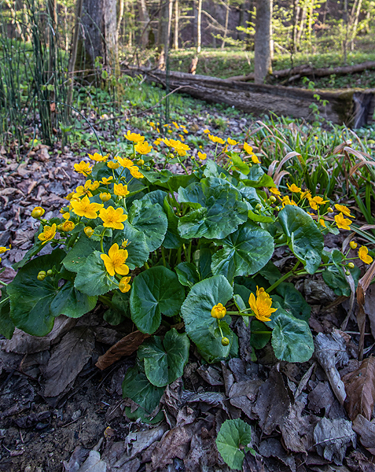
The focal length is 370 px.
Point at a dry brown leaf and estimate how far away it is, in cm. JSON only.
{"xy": [68, 359], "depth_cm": 50.0}
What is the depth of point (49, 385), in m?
0.48
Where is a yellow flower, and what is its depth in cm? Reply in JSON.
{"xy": [261, 304], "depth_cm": 41.1}
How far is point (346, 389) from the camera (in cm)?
48.6
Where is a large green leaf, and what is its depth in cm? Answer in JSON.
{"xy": [204, 318], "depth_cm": 42.8}
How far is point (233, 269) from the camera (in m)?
0.47
